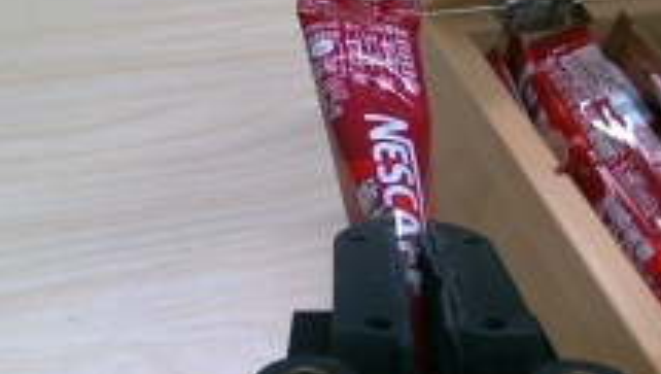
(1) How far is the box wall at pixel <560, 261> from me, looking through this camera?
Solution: Roughly 18.0 centimetres.
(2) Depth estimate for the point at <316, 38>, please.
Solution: The depth is 12.3 centimetres.
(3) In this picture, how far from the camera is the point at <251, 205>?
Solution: Approximately 26.9 centimetres.
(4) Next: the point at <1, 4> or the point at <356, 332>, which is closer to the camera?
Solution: The closer one is the point at <356, 332>.
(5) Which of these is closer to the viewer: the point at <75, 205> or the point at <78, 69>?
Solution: The point at <75, 205> is closer to the camera.
